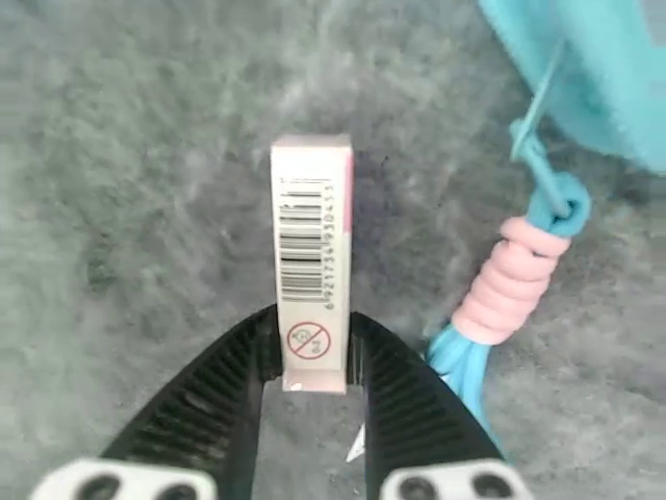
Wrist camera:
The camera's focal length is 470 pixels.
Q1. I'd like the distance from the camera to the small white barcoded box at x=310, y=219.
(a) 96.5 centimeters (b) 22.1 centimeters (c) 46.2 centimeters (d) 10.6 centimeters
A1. (d)

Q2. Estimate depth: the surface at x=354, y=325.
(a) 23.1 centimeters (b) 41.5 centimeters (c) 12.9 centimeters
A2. (c)

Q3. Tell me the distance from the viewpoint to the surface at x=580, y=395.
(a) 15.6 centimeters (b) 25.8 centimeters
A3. (a)

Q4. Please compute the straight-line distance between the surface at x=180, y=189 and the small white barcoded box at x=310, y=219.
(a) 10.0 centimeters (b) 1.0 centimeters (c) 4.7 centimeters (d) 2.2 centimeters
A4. (c)

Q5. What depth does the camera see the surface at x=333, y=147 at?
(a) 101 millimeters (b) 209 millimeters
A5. (a)

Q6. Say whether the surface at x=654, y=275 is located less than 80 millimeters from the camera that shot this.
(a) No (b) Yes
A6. (a)

